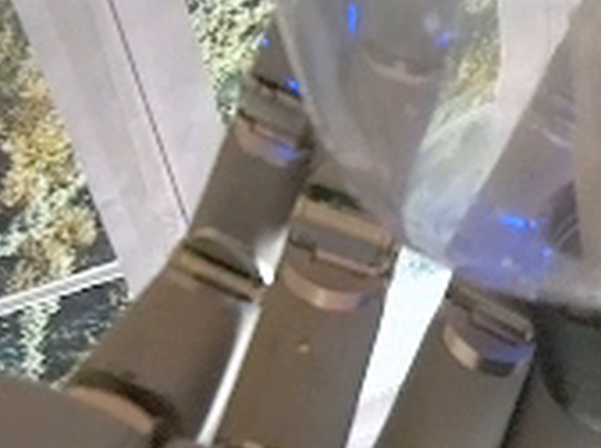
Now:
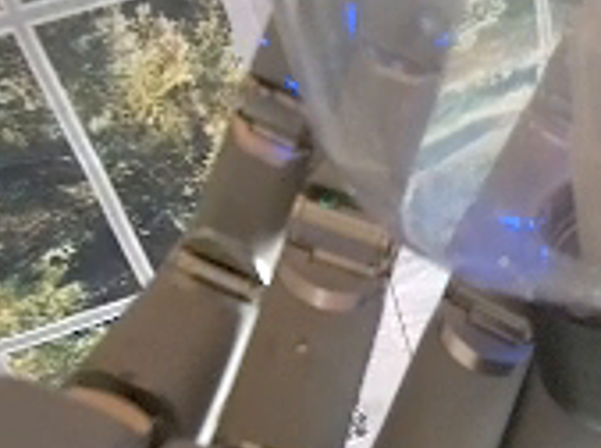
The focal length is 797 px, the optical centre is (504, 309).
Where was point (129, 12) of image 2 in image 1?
out of view
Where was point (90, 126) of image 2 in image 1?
out of view
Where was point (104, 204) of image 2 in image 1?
out of view
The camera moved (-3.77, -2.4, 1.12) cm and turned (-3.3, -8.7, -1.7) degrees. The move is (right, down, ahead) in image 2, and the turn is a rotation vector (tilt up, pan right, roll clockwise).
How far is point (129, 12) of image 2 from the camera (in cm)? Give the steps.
Same point in image 1: out of view, so can't triangulate
Depth by eye ≈ 49.6 cm
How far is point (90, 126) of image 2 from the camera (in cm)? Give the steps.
Same point in image 1: out of view, so can't triangulate
Depth by eye ≈ 52.2 cm
